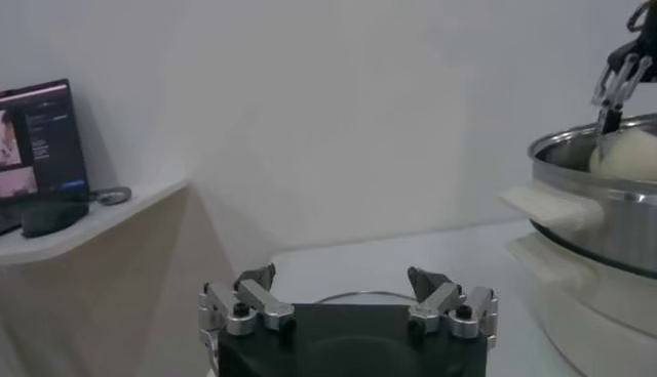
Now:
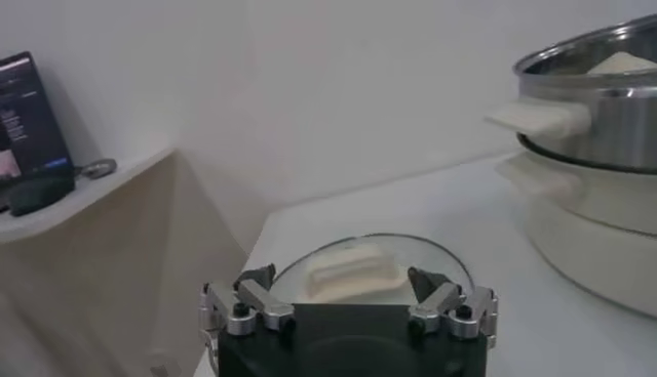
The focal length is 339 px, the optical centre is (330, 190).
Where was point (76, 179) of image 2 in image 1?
[90, 205]
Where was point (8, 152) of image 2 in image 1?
[29, 168]
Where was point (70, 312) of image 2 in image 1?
[57, 334]
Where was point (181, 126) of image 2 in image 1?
[198, 161]
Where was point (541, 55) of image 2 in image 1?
[555, 139]
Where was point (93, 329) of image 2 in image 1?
[78, 354]
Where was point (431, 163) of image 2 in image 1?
[439, 222]
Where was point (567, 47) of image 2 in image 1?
[580, 133]
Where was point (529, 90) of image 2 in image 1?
[542, 176]
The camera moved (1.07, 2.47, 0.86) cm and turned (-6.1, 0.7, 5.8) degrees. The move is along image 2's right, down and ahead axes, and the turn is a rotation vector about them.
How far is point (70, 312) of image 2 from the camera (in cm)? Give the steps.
Match in image 1: (57, 334)
Lens distortion: small
Corrected for the turn = (57, 334) rotated by (6.1, -0.7, -5.8) degrees = (76, 320)
Disparity in y = 320 − 312 = 8 px, too small to triangulate
Depth ≈ 98.3 cm
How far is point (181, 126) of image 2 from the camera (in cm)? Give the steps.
Match in image 1: (198, 161)
Lens distortion: small
Corrected for the turn = (198, 161) rotated by (6.1, -0.7, -5.8) degrees = (187, 138)
Disparity in y = 138 − 126 = 12 px
Pixels from centre = 138 − 190 = -52 px
Depth = (focal length × move down − pixels from centre × move ahead) ÷ disparity = (339 × 2.47 − (-52) × 0.86) ÷ 12 = (837.33 − (-44.72)) ÷ 12 = 882.05 ÷ 12 = 73.5 cm
